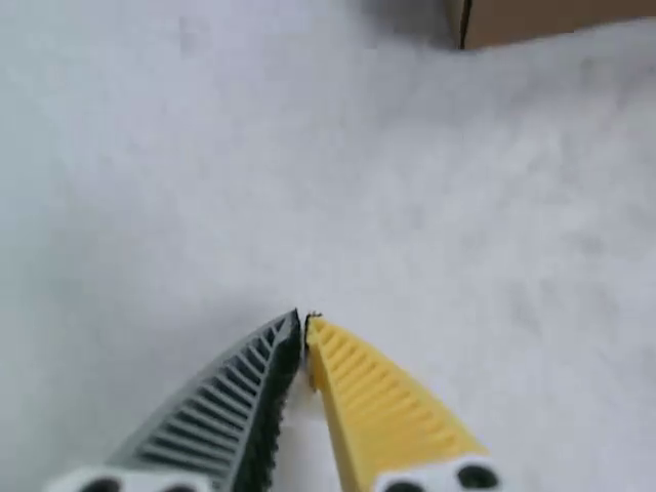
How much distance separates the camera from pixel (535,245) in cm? 14.6
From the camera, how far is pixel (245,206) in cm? 16.5
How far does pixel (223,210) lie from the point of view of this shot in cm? 16.6
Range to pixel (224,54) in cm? 18.6
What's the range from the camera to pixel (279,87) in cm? 17.8
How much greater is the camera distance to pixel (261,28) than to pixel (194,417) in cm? 9.8
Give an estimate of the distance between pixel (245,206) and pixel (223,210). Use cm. 0.8
